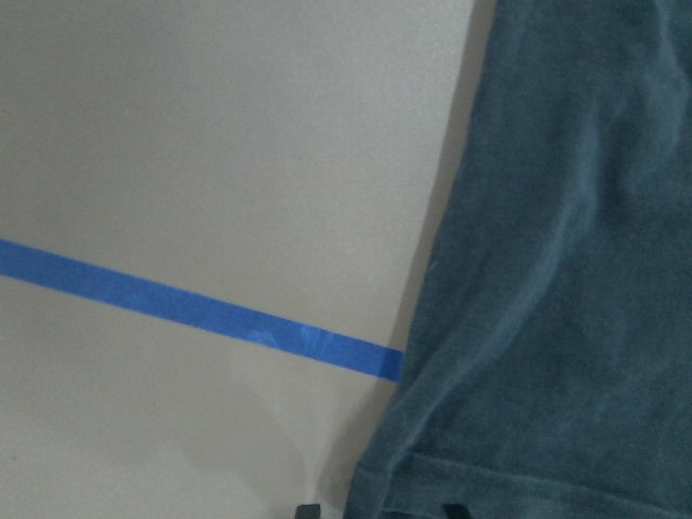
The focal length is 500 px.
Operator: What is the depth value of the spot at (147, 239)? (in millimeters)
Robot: Roughly 148 millimeters from the viewpoint.
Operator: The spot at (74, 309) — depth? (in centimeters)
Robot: It's about 14.6 centimeters away.
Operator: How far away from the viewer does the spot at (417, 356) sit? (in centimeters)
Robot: Roughly 15.9 centimeters.
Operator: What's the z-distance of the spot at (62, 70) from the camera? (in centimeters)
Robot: 14.2 centimeters or so.
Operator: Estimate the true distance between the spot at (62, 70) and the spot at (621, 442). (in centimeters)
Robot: Close to 21.2 centimeters.
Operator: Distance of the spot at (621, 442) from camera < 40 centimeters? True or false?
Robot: true
